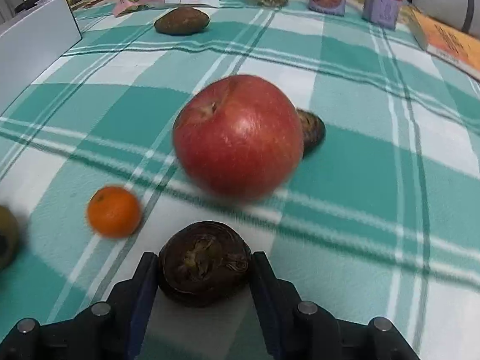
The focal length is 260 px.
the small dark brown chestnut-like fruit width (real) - 4.0 cm
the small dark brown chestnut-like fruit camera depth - 10.7 cm
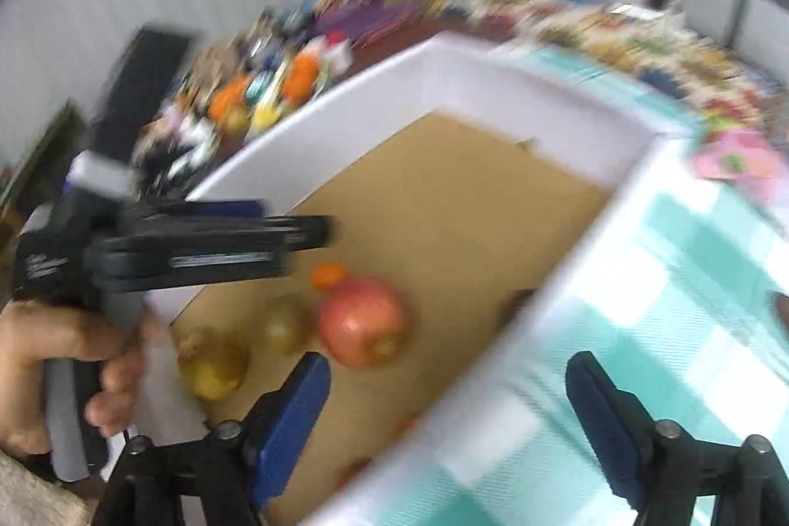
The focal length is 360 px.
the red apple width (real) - 6.5 cm
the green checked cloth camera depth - 24.5 cm
